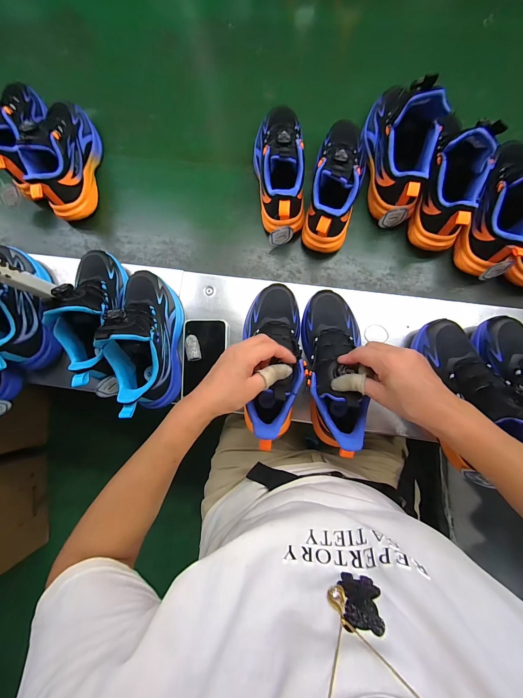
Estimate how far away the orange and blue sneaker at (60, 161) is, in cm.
52.3
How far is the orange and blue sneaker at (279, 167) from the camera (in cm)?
49.7
